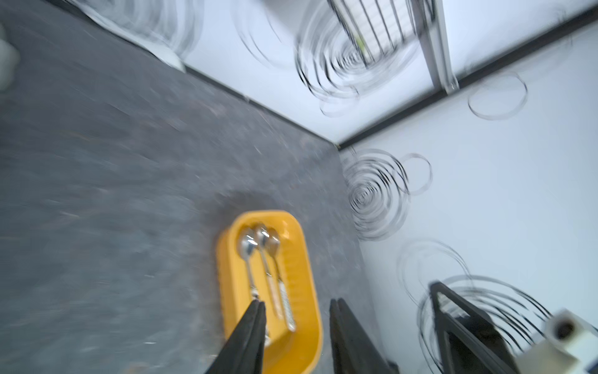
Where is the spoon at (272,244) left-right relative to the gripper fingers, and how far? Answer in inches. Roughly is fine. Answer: left 2 inches
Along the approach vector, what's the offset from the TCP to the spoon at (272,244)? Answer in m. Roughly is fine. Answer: 0.26 meters
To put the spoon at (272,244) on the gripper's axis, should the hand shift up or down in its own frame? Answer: down
